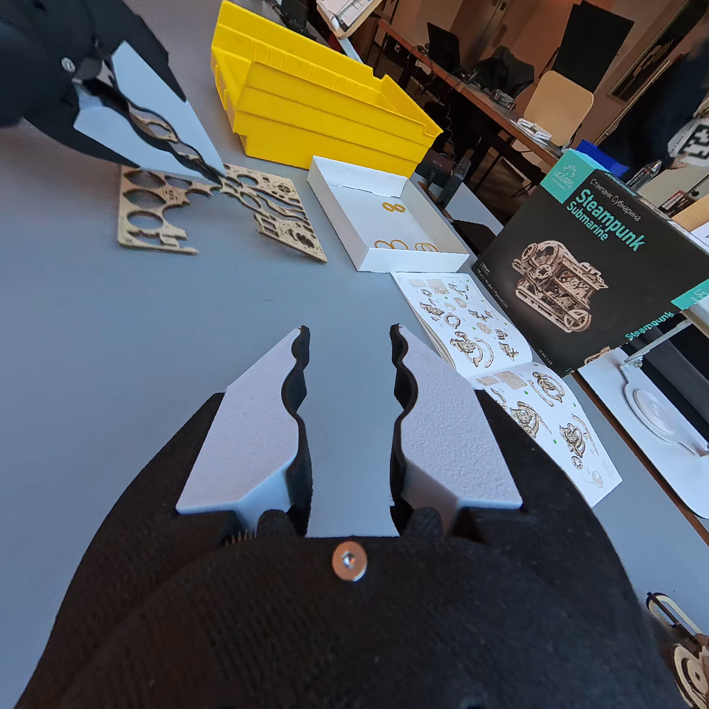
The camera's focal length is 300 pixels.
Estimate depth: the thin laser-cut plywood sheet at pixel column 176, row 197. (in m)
0.294 meters.

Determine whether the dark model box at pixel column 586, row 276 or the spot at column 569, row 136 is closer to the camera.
The dark model box at pixel column 586, row 276.

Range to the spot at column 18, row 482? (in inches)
5.6 inches.

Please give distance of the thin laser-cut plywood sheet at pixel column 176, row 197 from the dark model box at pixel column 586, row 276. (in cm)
43.8 centimeters.

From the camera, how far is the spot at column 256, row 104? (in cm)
34.5 centimeters.

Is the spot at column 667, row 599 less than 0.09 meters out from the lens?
No.

